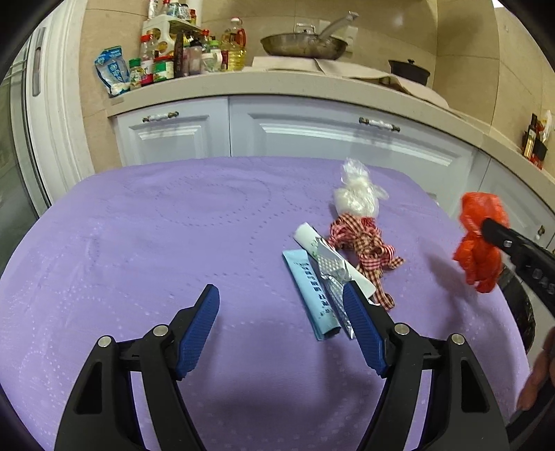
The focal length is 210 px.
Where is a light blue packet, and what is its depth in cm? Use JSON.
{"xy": [322, 318], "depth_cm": 13.6}
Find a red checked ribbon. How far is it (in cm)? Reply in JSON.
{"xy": [357, 233], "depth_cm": 18.2}
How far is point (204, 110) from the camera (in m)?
0.467
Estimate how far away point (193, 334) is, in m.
0.076
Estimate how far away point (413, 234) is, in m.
0.229
